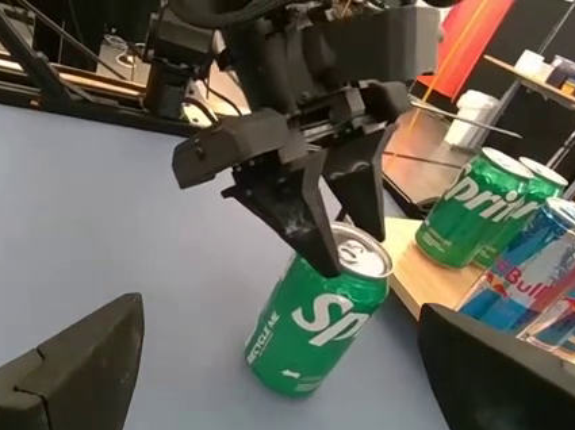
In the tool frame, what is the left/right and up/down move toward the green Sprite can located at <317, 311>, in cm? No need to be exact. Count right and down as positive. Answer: 3, 8
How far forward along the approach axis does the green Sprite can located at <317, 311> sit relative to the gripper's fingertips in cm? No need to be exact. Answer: 14
